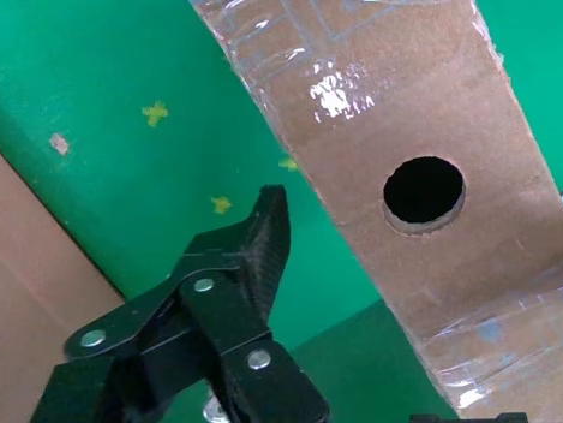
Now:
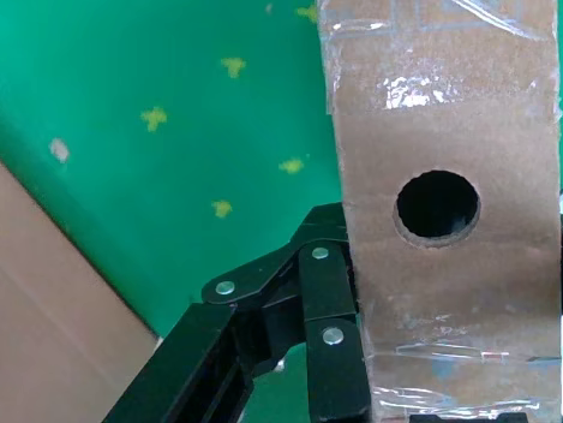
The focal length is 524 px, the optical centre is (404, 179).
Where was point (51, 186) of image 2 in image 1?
[50, 180]
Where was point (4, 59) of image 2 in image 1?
[6, 53]
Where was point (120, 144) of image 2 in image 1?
[120, 140]
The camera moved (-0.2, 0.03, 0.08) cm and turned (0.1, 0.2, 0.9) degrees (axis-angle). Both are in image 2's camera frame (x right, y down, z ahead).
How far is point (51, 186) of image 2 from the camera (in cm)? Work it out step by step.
Match in image 1: (50, 180)
Lens distortion: small
Corrected for the turn = (50, 180) rotated by (-0.1, -0.2, -0.9) degrees = (47, 187)
Shift in x = 47 - 51 = -4 px, too small to triangulate
Depth ≈ 30.7 cm
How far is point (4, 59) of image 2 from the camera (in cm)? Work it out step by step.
Match in image 1: (6, 53)
Lens distortion: too large to triangulate
Depth ≈ 27.6 cm
